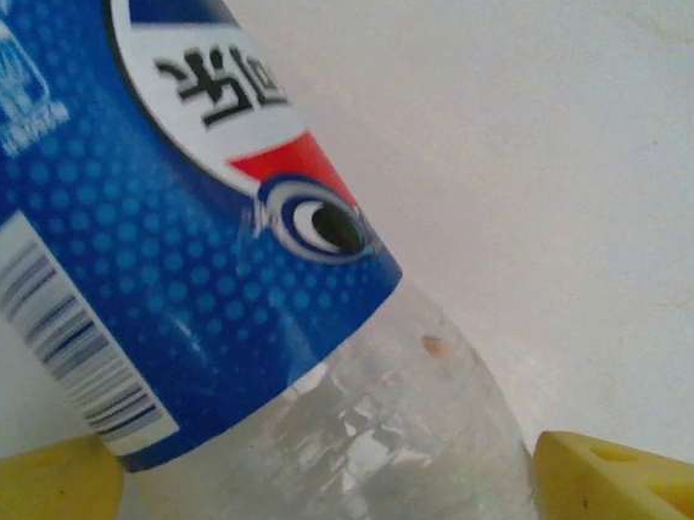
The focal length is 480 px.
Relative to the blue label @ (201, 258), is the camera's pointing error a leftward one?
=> No.
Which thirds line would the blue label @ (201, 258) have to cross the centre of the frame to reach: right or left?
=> Right.
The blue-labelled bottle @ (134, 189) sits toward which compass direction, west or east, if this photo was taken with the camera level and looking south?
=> East.
